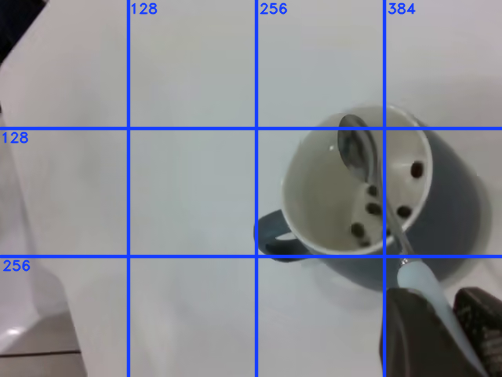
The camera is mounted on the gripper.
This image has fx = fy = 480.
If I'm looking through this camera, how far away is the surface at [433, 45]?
12.5 inches
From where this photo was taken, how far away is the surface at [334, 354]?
11.7 inches
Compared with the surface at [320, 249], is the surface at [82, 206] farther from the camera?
yes
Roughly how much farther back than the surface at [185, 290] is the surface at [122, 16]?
7.2 inches
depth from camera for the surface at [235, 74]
16.7 inches
